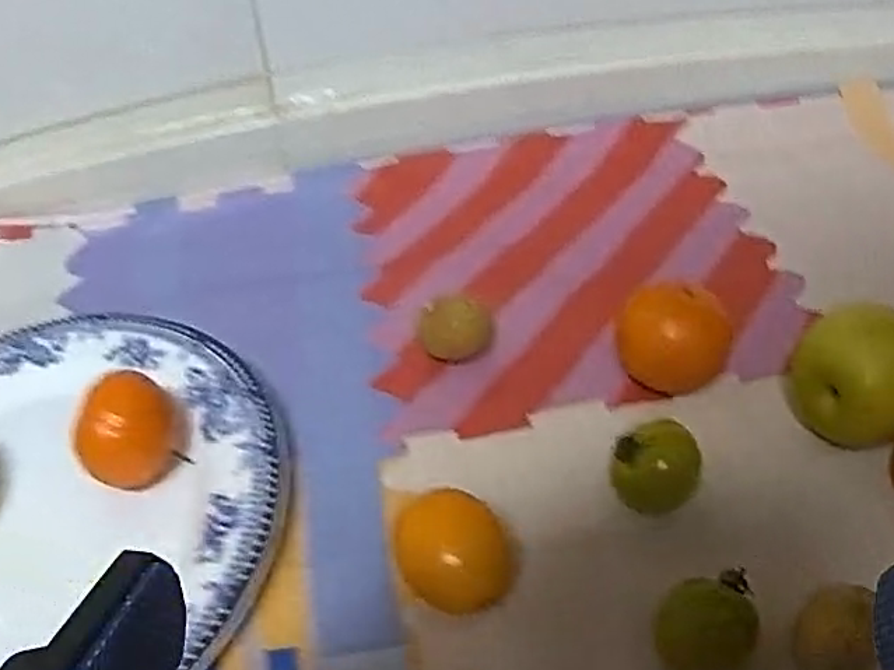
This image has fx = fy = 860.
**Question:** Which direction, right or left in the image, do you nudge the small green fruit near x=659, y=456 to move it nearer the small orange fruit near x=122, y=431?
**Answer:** left

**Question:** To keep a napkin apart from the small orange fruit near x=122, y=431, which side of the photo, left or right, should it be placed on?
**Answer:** right

